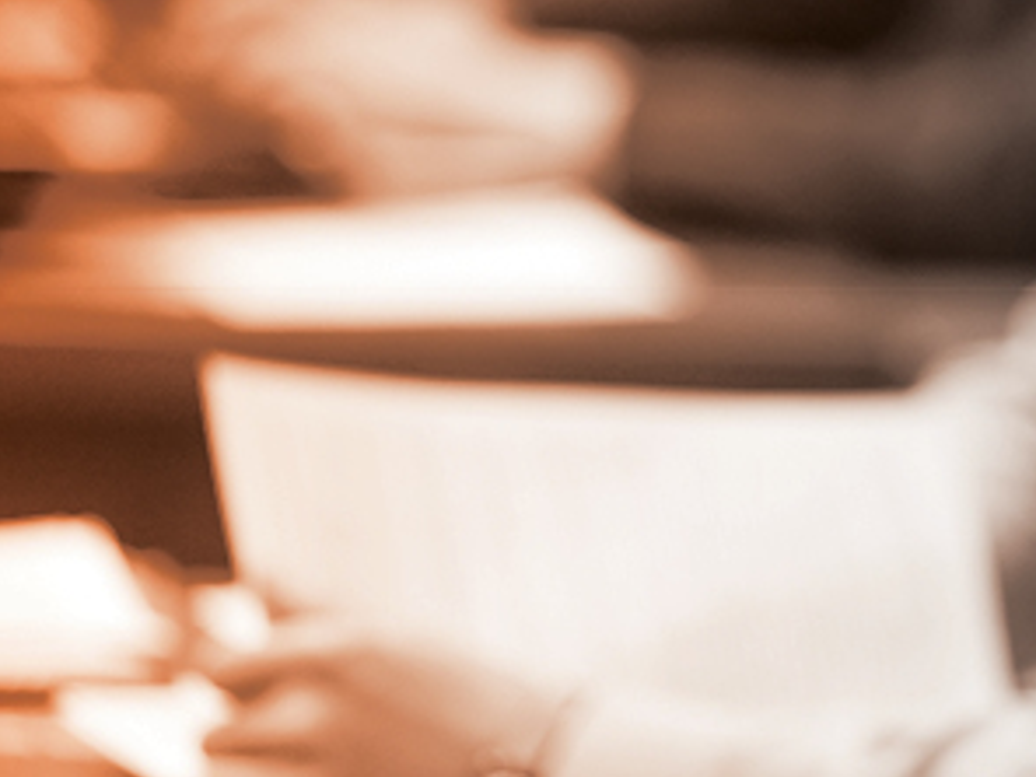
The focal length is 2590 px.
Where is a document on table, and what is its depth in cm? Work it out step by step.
Location: (624, 533)
Opposite edges: (218, 463), (995, 596)
Apparent size = √((995 − 218)² + (596 − 463)²) = 788 px
Real size ≈ 24.7 cm
Depth = focal length × real size / apparent size = 2590 × 24.7 / 788 = 81.2 cm
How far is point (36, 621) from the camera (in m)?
0.737
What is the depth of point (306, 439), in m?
0.761
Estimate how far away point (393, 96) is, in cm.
96.3
